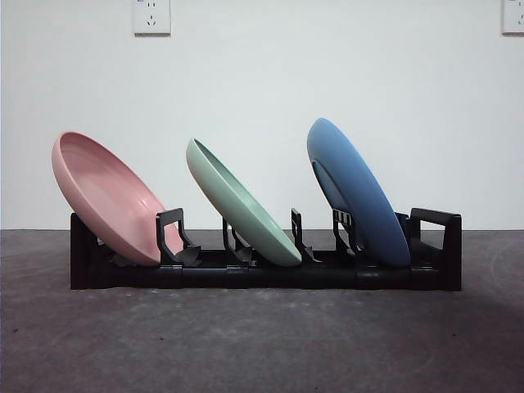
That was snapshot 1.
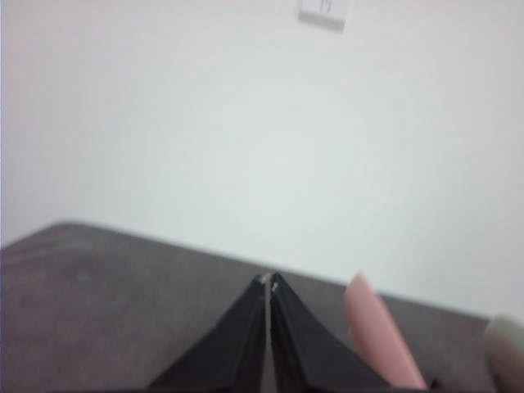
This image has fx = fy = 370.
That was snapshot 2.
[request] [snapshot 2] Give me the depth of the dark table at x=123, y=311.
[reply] 481 millimeters
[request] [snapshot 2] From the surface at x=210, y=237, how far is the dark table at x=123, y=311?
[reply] 279 millimeters
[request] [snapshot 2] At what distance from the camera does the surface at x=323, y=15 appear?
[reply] 631 millimeters
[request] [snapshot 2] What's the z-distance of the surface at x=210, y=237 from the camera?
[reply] 743 millimeters
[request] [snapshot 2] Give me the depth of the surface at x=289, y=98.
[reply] 678 millimeters
